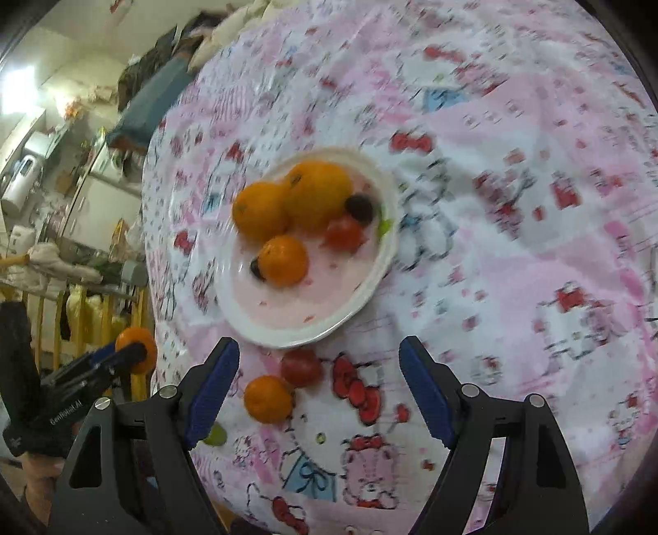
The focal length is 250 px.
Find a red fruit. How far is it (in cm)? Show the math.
Pixel: (344, 235)
Edge pixels: (328, 226), (362, 244)
Size in pixels = √((362 − 328)² + (244 − 226)²) = 38 px
True size ≈ 3.1 cm
Depth = focal length × true size ÷ size in pixels = 250 × 3.1 ÷ 38 = 20.4 cm
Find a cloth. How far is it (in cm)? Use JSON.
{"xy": [510, 121], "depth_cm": 13.5}
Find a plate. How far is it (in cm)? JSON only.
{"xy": [300, 315], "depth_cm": 21.2}
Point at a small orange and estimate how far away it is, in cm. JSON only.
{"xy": [268, 400], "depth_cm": 19.0}
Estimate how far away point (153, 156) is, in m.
0.409
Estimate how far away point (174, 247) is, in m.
0.331
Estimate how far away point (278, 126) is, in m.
0.288
